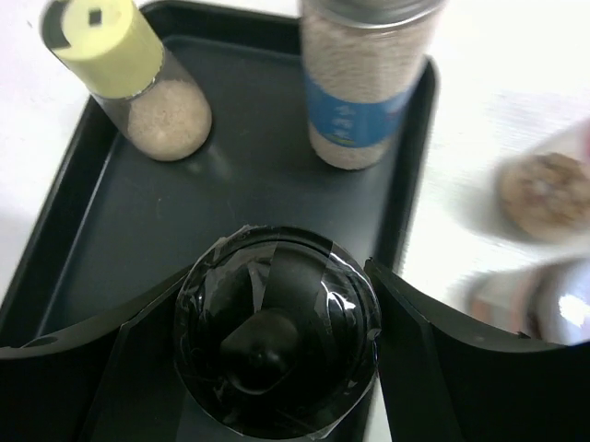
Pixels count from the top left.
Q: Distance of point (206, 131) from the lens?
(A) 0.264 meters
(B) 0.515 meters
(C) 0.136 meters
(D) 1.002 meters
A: (A) 0.264 meters
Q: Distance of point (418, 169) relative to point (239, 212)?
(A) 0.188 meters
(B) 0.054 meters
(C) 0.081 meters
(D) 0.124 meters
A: (D) 0.124 meters
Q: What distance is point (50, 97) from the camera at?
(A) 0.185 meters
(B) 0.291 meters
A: (B) 0.291 meters
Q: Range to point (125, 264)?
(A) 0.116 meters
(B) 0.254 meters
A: (B) 0.254 meters
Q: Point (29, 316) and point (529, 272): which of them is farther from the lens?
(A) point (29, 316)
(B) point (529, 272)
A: (A) point (29, 316)
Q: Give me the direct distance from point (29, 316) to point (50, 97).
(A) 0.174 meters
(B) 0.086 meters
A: (A) 0.174 meters
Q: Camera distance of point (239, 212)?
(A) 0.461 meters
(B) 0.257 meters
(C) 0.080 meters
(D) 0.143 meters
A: (B) 0.257 meters
